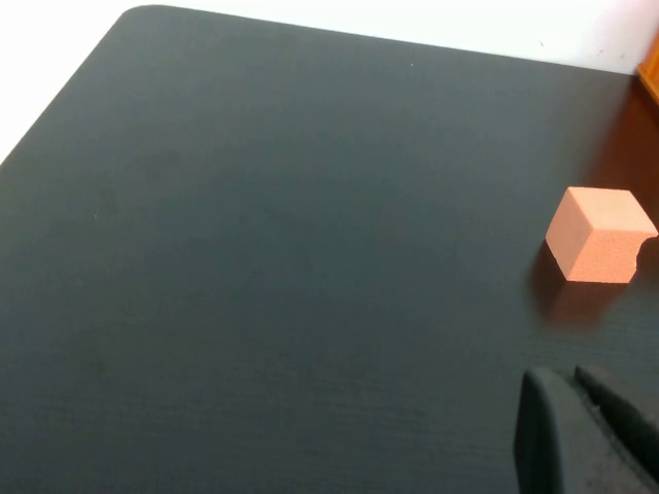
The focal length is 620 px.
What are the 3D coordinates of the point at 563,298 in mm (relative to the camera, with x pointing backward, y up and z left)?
(-325, -23, -123)

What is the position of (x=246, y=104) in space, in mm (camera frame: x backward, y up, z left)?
(-436, 106, 55)

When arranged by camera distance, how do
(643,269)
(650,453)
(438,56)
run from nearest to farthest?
(650,453) → (643,269) → (438,56)

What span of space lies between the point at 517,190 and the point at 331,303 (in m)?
0.166

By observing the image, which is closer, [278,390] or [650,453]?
[650,453]

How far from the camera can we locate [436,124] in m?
0.450

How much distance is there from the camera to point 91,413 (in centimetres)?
24.0

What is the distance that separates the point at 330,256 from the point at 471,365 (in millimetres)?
92

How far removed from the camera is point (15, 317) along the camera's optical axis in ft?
0.883

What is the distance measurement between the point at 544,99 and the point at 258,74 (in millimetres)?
229

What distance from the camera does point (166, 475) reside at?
0.737 ft

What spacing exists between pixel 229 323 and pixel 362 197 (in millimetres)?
128

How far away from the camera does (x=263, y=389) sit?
25.8cm

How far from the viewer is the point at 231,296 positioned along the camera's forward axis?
29.4cm

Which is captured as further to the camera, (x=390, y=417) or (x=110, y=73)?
(x=110, y=73)

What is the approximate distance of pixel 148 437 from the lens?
23.5 cm

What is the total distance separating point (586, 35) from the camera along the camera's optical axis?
0.552 metres

